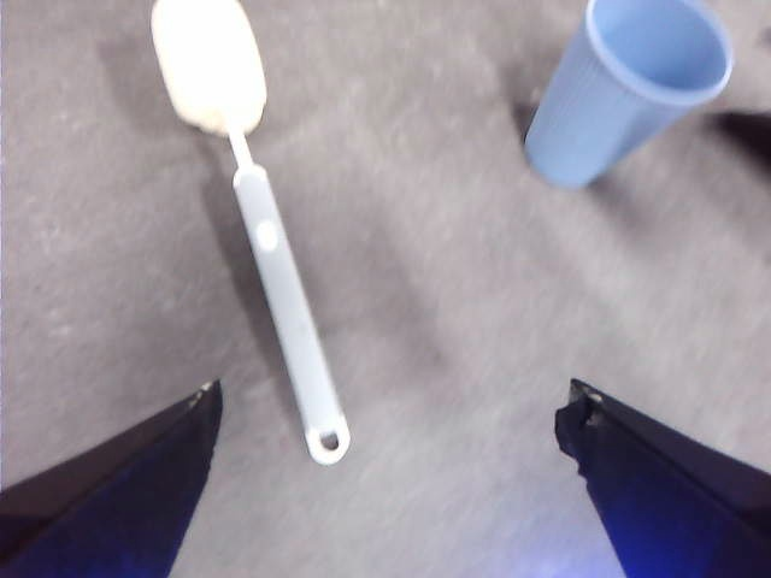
sideways move needed to align with the handle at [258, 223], in mm? A rough figure will do. -> 74 millimeters left
Are my fingertips within 600 millimeters of the cup? -> Yes
Vertically, in the tool's frame, how far is it from the tool tip's line to the handle, in mm? A rough figure will do. -> 1 millimeter up
